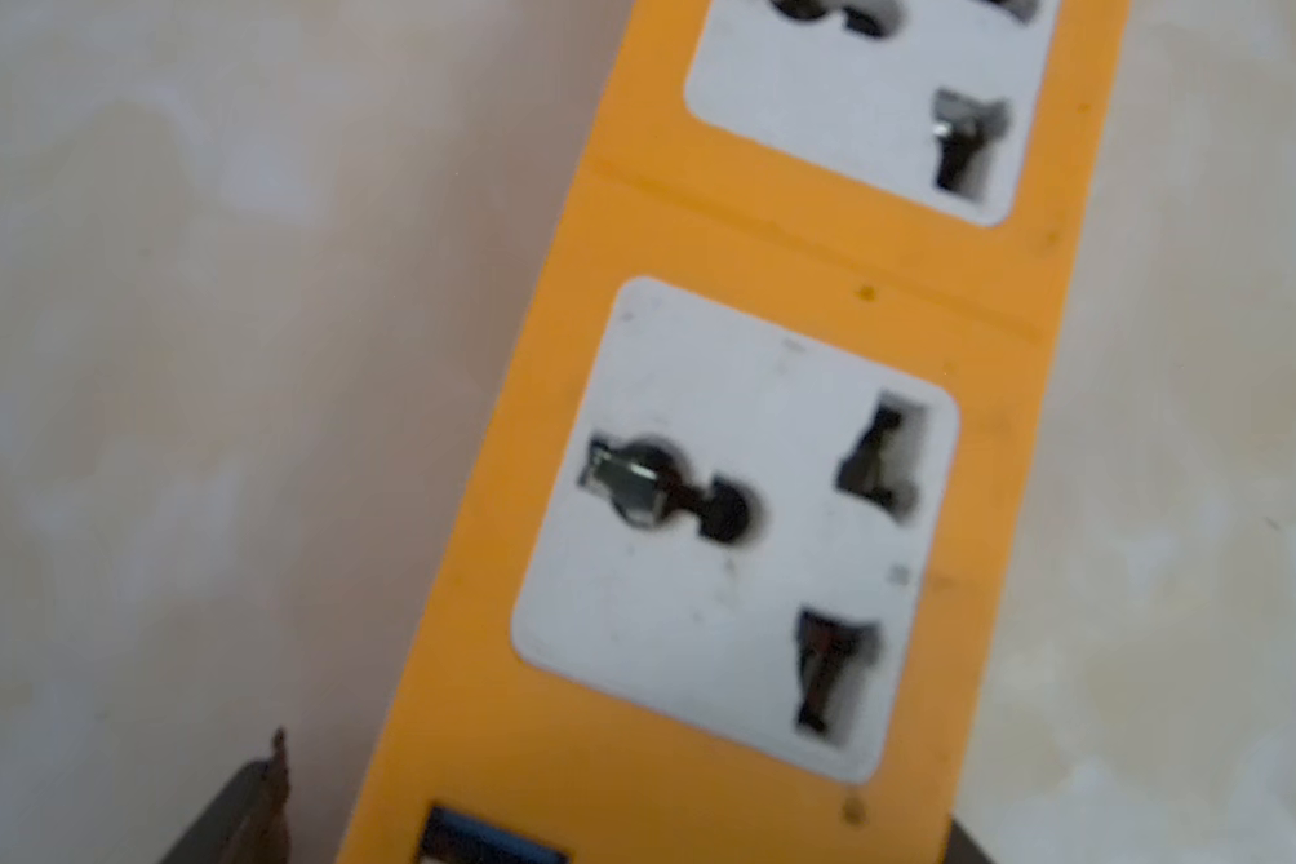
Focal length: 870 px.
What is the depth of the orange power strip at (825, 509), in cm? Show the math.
Physical size ≈ 4.5 cm
Opposite edges: (501, 397), (1003, 571)
Size in the image = √((1003 - 501)² + (571 - 397)²) = 531 px
Distance from the camera = focal length · physical size / size in the image = 870 · 4.5 / 531 = 7.4 cm
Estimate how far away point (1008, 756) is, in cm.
10.3
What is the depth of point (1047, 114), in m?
0.083
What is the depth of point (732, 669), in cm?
7.1
